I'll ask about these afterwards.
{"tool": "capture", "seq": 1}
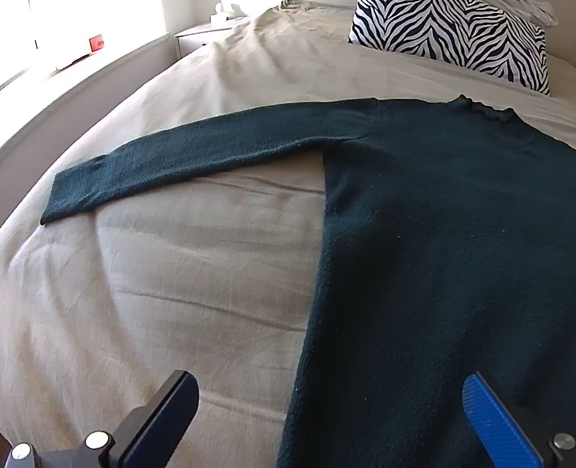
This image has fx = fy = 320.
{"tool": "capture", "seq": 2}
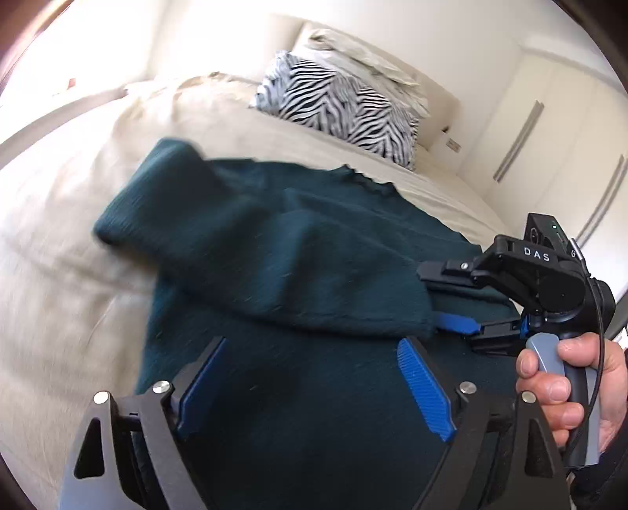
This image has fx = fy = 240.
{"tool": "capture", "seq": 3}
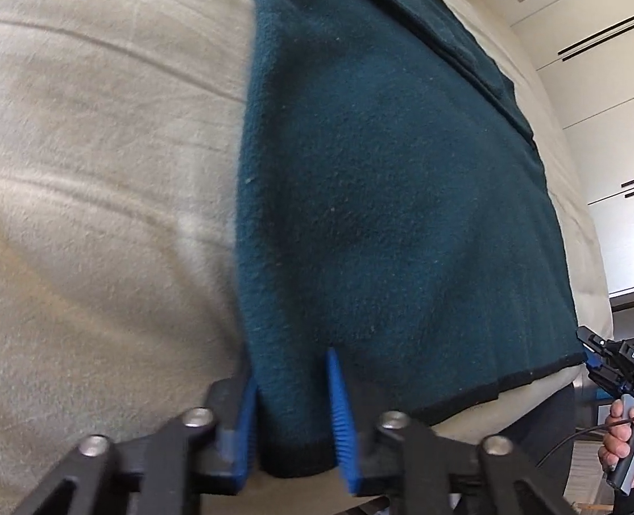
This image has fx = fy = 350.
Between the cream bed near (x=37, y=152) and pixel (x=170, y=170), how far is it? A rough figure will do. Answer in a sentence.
The straight-line distance between pixel (x=170, y=170) and the cream bed near (x=37, y=152) is 4 centimeters.
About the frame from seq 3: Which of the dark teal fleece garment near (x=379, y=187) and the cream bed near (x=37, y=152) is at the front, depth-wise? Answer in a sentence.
From the camera's viewpoint, the closer of the dark teal fleece garment near (x=379, y=187) and the cream bed near (x=37, y=152) is the cream bed.
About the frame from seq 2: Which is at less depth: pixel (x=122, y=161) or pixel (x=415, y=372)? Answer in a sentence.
The nearer to the camera, of pixel (x=122, y=161) and pixel (x=415, y=372), is pixel (x=415, y=372).
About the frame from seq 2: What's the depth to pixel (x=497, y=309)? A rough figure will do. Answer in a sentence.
The camera depth at pixel (x=497, y=309) is 26 centimeters.
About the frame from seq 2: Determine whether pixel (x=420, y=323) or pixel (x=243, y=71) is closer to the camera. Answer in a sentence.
Depth-wise, of pixel (x=420, y=323) and pixel (x=243, y=71), the nearer is pixel (x=420, y=323).
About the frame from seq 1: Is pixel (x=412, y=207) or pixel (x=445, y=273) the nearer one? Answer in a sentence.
Of pixel (x=412, y=207) and pixel (x=445, y=273), nearest the camera position is pixel (x=445, y=273).
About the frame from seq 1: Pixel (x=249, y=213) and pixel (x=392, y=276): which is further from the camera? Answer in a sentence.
Between pixel (x=249, y=213) and pixel (x=392, y=276), the more distant from the lens is pixel (x=249, y=213).
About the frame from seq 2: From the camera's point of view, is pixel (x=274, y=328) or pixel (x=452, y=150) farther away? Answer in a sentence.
When pixel (x=452, y=150) and pixel (x=274, y=328) are compared by camera distance, the farther is pixel (x=452, y=150).
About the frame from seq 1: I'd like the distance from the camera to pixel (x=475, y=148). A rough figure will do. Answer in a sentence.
The estimated depth of pixel (x=475, y=148) from the camera is 33 centimeters.
